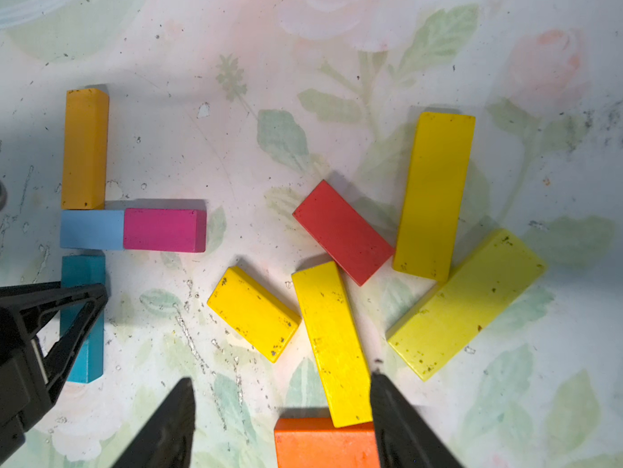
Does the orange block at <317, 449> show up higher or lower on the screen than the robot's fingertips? Lower.
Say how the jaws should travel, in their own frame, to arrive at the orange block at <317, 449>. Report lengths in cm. Right: 2.7 centimeters / down: 11.8 centimeters / forward: 4.4 centimeters.
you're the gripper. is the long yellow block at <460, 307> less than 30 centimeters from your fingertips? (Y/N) Y.
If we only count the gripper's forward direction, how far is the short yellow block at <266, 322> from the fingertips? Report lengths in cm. 8.5 centimeters.
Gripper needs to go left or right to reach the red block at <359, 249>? Right.
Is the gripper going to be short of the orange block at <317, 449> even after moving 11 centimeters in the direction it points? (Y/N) N.
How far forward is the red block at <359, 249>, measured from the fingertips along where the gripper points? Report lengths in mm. 94 millimeters.
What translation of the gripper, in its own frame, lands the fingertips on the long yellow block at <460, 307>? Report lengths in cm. Right: 10.5 centimeters / down: 3.2 centimeters / forward: 6.8 centimeters.
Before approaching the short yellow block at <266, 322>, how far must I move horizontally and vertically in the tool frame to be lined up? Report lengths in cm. Left: 0.5 centimeters / down: 6.1 centimeters.
